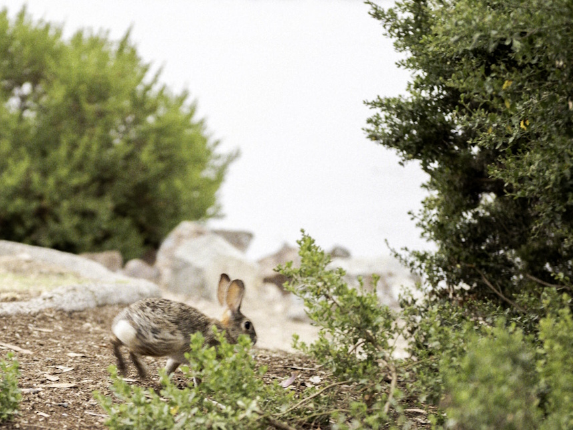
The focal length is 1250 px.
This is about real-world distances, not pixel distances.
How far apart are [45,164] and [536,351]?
2244cm

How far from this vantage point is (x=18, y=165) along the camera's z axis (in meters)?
26.7

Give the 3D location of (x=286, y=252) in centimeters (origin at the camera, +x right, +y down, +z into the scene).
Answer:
(0, 100, 3325)

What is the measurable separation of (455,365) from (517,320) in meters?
1.98

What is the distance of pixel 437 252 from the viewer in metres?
11.0

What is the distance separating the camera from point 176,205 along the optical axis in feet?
102

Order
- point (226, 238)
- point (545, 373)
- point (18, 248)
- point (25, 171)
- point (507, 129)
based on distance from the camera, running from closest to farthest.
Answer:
point (545, 373)
point (507, 129)
point (18, 248)
point (25, 171)
point (226, 238)

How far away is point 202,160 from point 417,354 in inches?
978

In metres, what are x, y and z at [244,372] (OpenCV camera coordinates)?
(-0.23, 0.84, 6.73)

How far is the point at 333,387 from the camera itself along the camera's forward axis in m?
7.89

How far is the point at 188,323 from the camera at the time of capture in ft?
29.1

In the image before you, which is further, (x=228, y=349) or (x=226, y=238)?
(x=226, y=238)

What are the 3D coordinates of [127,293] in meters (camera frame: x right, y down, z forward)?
(-2.04, 1.01, 16.09)

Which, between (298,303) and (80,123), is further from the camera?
(80,123)

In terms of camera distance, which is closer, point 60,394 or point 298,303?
point 60,394

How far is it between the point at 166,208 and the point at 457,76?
23.1 m

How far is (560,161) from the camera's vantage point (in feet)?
23.5

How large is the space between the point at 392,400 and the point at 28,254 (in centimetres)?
1529

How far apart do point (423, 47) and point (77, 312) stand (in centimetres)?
626

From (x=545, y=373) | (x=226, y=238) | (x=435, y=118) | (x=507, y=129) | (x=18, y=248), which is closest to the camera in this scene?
(x=545, y=373)

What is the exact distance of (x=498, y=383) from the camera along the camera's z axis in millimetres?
5270

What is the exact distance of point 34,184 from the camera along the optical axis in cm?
2708

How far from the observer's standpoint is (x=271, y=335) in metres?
18.9
